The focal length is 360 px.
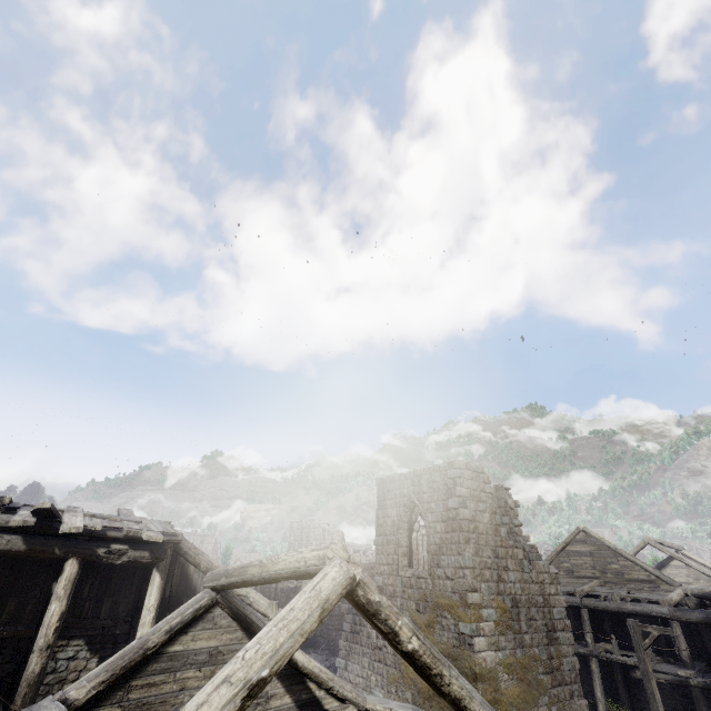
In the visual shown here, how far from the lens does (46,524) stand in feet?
31.2

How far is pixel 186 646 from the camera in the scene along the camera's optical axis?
723 centimetres

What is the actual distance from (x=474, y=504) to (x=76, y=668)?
14306mm

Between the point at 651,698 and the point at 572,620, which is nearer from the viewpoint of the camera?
the point at 651,698

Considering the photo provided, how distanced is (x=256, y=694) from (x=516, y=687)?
13901 mm

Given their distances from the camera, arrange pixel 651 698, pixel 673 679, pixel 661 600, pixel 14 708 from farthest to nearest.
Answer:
pixel 661 600 → pixel 673 679 → pixel 651 698 → pixel 14 708

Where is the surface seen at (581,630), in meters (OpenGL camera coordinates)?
(13.73, -16.70, -21.59)

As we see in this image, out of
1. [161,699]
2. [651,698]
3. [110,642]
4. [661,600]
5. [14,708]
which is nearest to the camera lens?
[161,699]

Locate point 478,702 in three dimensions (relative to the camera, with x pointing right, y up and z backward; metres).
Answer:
(1.93, -5.47, -5.60)

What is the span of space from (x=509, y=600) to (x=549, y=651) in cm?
261

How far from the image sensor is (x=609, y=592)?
20031mm

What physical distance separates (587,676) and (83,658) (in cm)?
2551

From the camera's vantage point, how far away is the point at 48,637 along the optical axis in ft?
29.0

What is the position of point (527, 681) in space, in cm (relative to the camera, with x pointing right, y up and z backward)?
(621, -1180, -1287)

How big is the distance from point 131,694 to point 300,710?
3825 mm

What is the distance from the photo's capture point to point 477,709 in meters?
5.55

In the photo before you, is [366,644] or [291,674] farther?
[366,644]

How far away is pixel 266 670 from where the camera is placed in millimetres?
3738

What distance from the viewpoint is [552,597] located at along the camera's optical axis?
1535 centimetres

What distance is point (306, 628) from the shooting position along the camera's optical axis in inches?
165

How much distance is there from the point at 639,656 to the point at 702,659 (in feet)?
27.5

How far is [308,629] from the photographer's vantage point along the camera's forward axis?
4207 millimetres

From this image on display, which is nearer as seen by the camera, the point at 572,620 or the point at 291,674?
the point at 291,674
